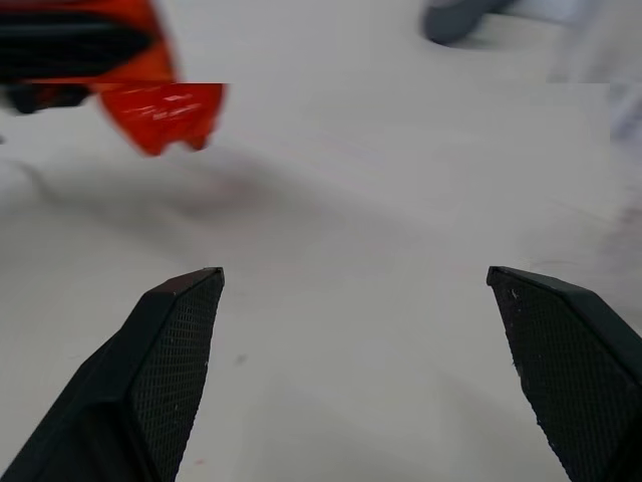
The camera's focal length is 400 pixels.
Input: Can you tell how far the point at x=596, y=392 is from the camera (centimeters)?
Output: 6 cm
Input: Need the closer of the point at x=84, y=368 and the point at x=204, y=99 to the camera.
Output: the point at x=84, y=368
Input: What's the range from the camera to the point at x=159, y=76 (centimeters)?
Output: 22 cm
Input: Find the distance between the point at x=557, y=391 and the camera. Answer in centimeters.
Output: 7 cm
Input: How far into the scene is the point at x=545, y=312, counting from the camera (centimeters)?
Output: 8 cm
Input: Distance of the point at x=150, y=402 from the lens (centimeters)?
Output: 6 cm
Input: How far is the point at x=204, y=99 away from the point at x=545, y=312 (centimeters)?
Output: 21 cm
